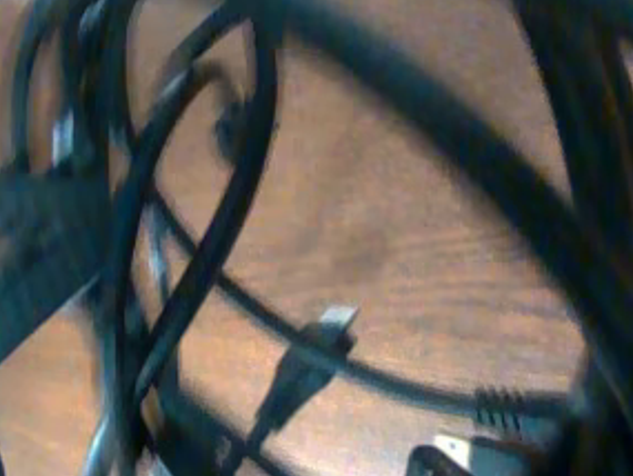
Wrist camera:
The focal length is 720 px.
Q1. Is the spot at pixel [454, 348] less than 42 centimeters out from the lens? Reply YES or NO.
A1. YES

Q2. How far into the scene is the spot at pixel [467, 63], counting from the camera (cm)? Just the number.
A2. 29.1

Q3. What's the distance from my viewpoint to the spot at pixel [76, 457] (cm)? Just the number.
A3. 49.4

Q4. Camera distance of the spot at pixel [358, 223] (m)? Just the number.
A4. 0.322

